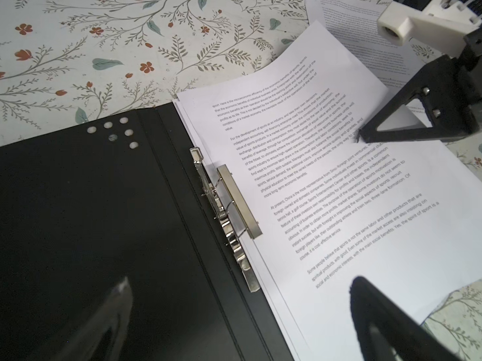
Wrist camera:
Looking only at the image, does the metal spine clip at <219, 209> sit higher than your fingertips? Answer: Yes
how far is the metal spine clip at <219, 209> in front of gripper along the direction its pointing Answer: Roughly 10.7 cm
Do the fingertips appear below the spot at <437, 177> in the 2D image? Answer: Yes
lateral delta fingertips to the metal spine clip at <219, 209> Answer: 1.8 cm to the left
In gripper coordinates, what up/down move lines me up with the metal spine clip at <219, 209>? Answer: 4.1 cm down
